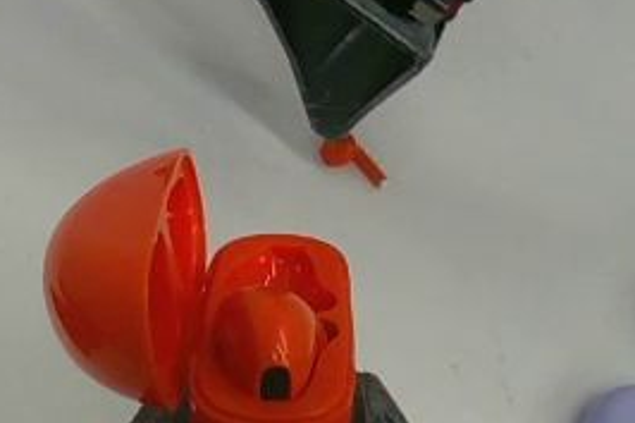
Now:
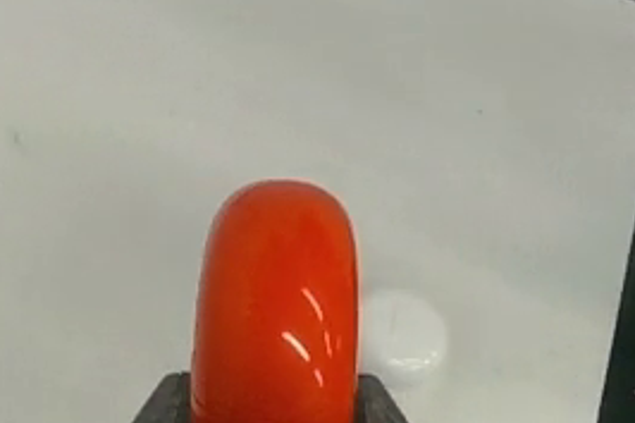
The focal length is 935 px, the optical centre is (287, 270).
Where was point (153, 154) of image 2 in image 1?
[498, 89]
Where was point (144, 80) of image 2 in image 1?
[504, 19]
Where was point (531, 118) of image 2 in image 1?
out of view
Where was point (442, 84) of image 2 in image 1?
out of view
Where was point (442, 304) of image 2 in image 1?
out of view
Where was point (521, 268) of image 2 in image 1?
out of view
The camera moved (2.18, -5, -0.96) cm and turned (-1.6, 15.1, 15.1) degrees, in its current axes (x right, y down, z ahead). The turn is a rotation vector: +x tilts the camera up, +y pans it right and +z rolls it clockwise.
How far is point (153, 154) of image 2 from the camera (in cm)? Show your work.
Match in image 1: (498, 89)
Lens distortion: small
Corrected for the turn = (498, 89) rotated by (1.6, -15.1, -15.1) degrees = (194, 49)
Parallax in y = 49 - 154 = -105 px
Pixels from centre = 49 - 270 = -221 px
Depth = (focal length × move down - pixels from centre × move ahead) / parallax = (935 × (-5) - (-221) × (-0.96)) / (-105) = (-4675 - 212.16) / (-105) = -4887.16 / (-105) = 46.5 cm
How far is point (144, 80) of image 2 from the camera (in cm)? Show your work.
Match in image 1: (504, 19)
Lens distortion: small
Corrected for the turn = (504, 19) rotated by (1.6, -15.1, -15.1) degrees = (182, -20)
Parallax in y = -20 - 80 = -100 px
Pixels from centre = -20 - 270 = -290 px
Depth = (focal length × move down - pixels from centre × move ahead) / parallax = (935 × (-5) - (-290) × (-0.96)) / (-100) = (-4675 - 278.4) / (-100) = -4953.4 / (-100) = 49.5 cm
